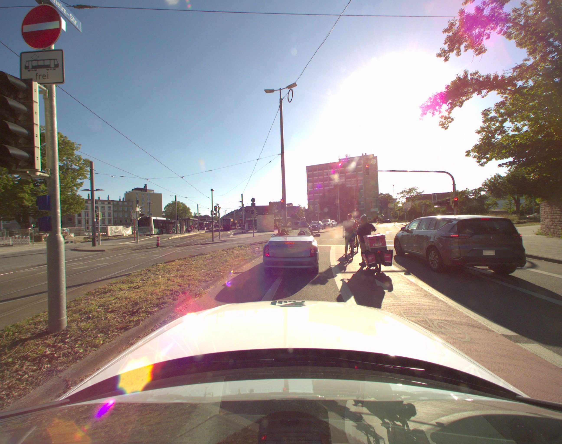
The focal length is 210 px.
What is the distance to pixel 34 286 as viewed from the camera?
5800mm

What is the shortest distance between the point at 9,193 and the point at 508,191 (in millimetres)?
60290

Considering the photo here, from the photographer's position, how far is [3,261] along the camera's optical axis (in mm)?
11635

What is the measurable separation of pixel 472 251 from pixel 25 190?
52.1 metres

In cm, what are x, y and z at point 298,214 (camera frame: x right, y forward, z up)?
(357, 5399, 151)

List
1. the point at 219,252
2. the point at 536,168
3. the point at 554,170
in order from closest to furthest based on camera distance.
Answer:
the point at 219,252 < the point at 554,170 < the point at 536,168

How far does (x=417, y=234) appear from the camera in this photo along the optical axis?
7.35 m

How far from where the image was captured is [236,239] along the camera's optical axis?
21.6 metres

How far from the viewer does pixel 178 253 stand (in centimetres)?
1190

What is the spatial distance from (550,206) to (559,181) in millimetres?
2050

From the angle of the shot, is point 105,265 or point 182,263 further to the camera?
point 105,265

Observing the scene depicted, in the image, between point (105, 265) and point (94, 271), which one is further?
point (105, 265)

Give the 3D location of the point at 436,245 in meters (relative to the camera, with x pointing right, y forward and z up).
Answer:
(4.33, 5.99, -0.69)

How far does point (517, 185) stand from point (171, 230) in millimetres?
47204

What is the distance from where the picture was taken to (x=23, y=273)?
25.7ft

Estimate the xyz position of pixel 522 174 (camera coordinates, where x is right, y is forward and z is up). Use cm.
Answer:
(1533, 1354, 297)

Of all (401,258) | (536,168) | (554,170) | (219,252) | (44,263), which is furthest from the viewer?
(536,168)

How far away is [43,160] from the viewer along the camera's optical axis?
260cm

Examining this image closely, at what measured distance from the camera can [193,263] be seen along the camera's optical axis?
735 cm

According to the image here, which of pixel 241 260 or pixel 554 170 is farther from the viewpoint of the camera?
pixel 554 170

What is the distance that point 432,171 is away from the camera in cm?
1677

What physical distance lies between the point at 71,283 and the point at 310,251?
273 inches

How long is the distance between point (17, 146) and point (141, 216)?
21.1 metres
